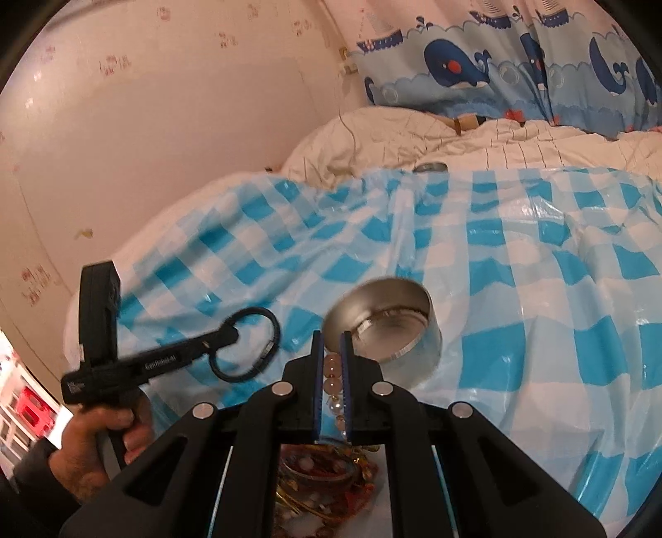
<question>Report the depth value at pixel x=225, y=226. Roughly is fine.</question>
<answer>18 inches</answer>
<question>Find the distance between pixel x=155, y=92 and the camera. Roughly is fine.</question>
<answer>23 inches</answer>
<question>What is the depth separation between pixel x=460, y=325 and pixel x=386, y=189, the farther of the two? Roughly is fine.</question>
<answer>11 inches</answer>
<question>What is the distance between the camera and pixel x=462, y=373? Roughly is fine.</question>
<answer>7 inches</answer>
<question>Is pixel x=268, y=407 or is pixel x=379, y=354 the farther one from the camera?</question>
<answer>Pixel x=379, y=354</answer>
